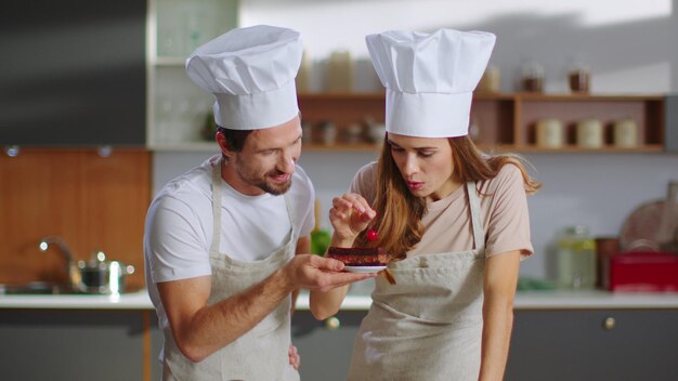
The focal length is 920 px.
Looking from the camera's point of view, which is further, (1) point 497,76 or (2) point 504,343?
(1) point 497,76

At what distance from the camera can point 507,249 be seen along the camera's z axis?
2.11 m

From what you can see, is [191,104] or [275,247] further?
[191,104]

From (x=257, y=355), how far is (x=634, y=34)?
9.79ft

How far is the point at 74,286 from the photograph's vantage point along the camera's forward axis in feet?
14.0

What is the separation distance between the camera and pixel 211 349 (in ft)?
6.82

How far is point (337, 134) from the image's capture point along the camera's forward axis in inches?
174

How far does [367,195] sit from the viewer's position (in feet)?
7.82

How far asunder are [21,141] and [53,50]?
0.43m

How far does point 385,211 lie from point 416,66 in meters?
0.38

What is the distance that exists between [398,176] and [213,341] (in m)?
0.61

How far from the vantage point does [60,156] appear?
4434 mm

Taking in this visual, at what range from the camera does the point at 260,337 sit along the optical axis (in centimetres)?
223

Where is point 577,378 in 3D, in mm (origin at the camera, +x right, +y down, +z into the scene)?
(997, 784, 3842)

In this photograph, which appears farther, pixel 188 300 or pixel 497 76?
pixel 497 76

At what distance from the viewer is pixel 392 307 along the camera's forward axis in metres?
2.34

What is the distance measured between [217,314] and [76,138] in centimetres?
231

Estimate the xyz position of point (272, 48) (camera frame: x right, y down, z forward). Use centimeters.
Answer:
(-15, -32, 204)

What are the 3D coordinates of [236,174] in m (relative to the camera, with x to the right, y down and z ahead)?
(-0.24, -0.04, 2.20)

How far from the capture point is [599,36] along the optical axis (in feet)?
14.5

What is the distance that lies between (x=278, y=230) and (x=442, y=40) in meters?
0.61
